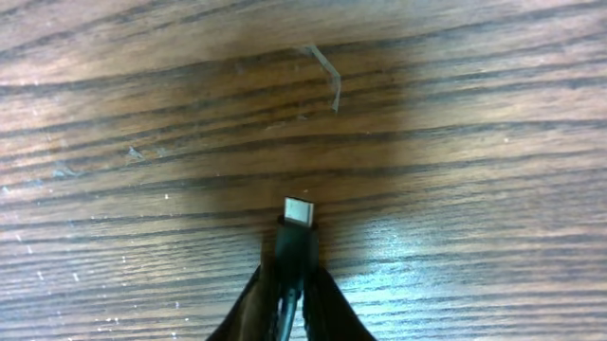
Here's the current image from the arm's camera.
In this photo, of the spot at (363, 308) and the spot at (232, 91), the more distant one is the spot at (363, 308).
A string stretched from the spot at (232, 91) to the spot at (57, 116) would measure 51 millimetres.
Looking through the camera, the spot at (199, 314) is about 106 millimetres away.
The straight-line distance between the spot at (199, 314) and the spot at (186, 325) is 8 millimetres.
